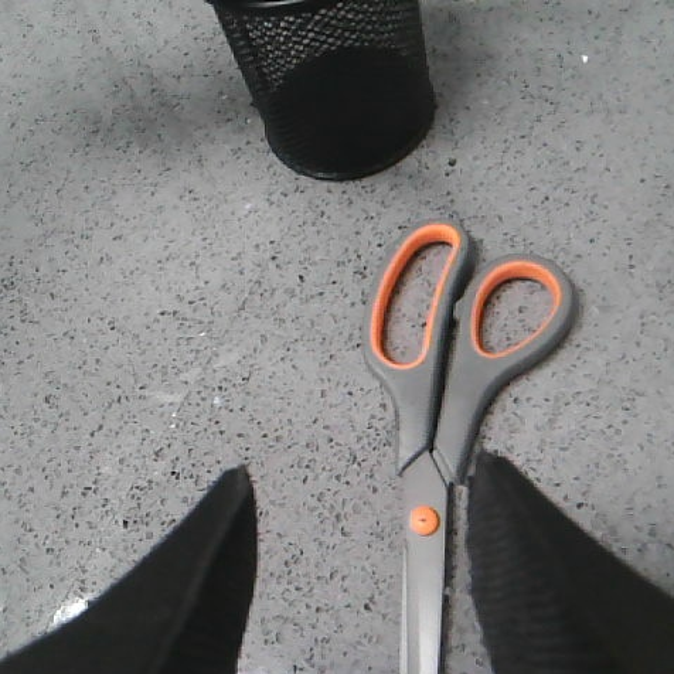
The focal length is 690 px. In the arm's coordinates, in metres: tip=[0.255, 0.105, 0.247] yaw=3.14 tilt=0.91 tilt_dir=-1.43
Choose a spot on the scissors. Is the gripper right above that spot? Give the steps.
Scissors: pixel (435, 426)
Spot straight below the gripper: (447, 620)
Offset right in the picture: about 0.002 m
Offset up in the picture: about 0.063 m
Picture right, in the arm's axes = (cos(yaw), sin(yaw)) = (cos(3.14), sin(3.14)) = (-1.000, 0.002)
Picture up, in the arm's axes = (-sin(yaw), cos(yaw)) = (-0.002, -1.000)
Move = offset right * picture right + offset up * picture up = 0.002 * (-1.000, 0.002) + 0.063 * (-0.002, -1.000) = (-0.002, -0.063) m
Goal = tip + move = (0.255, 0.105) + (-0.002, -0.063) = (0.253, 0.042) m
Length of the move = sqrt((-0.002)^2 + (-0.063)^2) = 0.063 m
Lined up (within 0.02 m)? 0.063 >= 0.02, so no
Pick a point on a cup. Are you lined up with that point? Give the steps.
Cup: pixel (334, 78)
Spot straight below the gripper: (447, 620)
Offset right in the picture: about -0.021 m
Offset up in the picture: about 0.192 m
Picture right, in the arm's axes = (cos(yaw), sin(yaw)) = (cos(3.14), sin(3.14)) = (-1.000, 0.002)
Picture up, in the arm's axes = (-sin(yaw), cos(yaw)) = (-0.002, -1.000)
Move = offset right * picture right + offset up * picture up = -0.021 * (-1.000, 0.002) + 0.192 * (-0.002, -1.000) = (0.021, -0.192) m
Goal = tip + move = (0.255, 0.105) + (0.021, -0.192) = (0.276, -0.087) m
Length of the move = sqrt(0.021^2 + (-0.192)^2) = 0.193 m
Lined up (within 0.02 m)? 0.193 >= 0.02, so no
